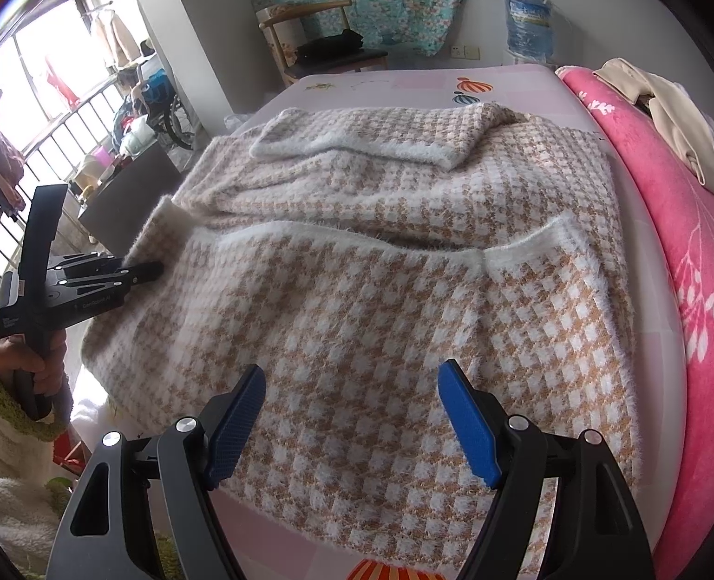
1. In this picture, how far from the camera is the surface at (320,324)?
about 14.1 cm
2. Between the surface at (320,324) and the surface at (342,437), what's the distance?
about 5.6 cm
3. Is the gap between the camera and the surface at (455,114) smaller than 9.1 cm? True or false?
false
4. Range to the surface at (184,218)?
about 24.3 cm
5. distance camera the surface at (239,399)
about 8.6 cm
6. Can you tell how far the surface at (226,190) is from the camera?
about 23.8 cm
